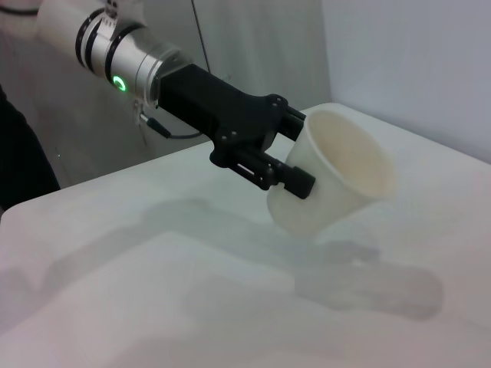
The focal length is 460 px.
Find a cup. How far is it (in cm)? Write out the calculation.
Pixel: (350, 166)
Endpoints: (302, 131), (345, 216)
Size in pixels = √((345 - 302)² + (216 - 131)²) = 95 px
Physical size ≈ 7.6 cm
Depth = focal length × physical size / size in pixels = 460 × 7.6 / 95 = 36.8 cm
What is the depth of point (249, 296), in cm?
43.8
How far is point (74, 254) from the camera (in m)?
0.56
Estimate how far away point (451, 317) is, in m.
0.38
